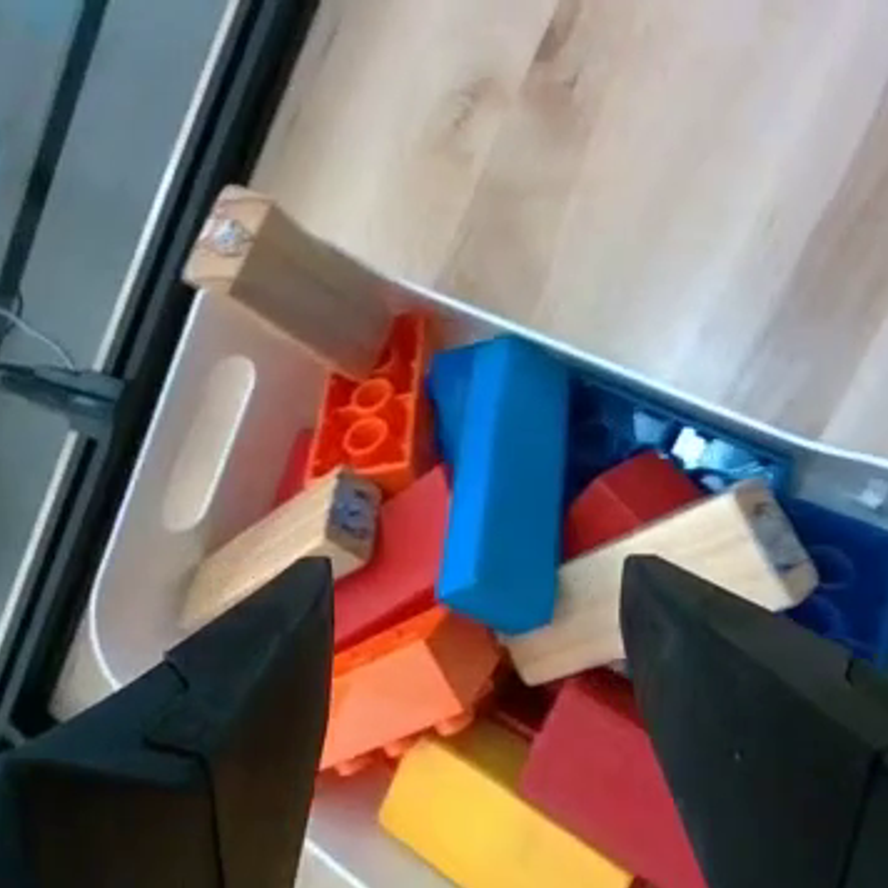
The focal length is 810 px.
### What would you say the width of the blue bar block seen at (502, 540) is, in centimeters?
2.7 centimeters.

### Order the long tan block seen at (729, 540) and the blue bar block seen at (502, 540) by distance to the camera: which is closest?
The long tan block.

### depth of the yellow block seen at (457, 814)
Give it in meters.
0.195 meters.

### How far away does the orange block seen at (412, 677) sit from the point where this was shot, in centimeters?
18.4 centimeters.

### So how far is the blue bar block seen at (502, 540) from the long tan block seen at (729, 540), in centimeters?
4.9 centimeters.

